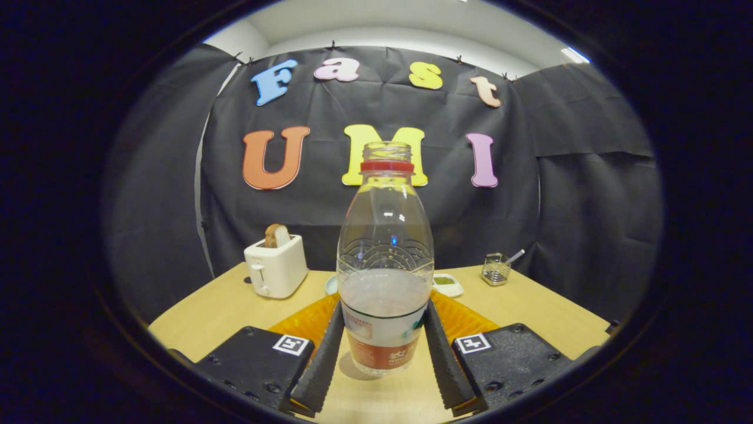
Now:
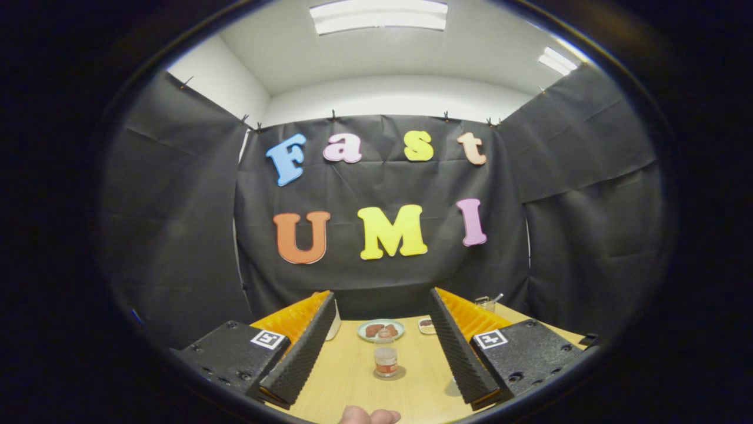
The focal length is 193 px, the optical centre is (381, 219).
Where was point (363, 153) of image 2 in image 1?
[360, 74]
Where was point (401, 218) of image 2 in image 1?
[398, 140]
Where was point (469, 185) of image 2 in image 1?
[480, 123]
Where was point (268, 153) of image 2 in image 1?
[253, 78]
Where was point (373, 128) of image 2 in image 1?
[375, 55]
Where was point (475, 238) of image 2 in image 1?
[485, 179]
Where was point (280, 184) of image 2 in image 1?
[259, 103]
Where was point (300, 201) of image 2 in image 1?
[278, 118]
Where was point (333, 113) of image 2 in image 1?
[333, 43]
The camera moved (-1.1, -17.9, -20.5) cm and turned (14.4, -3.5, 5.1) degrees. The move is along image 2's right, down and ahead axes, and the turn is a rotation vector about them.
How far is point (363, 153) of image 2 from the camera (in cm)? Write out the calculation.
Match in image 1: (360, 74)
Lens distortion: too large to triangulate
Estimated depth ≈ 110.5 cm
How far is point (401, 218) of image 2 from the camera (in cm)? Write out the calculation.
Match in image 1: (398, 140)
Lens distortion: too large to triangulate
Estimated depth ≈ 101.2 cm
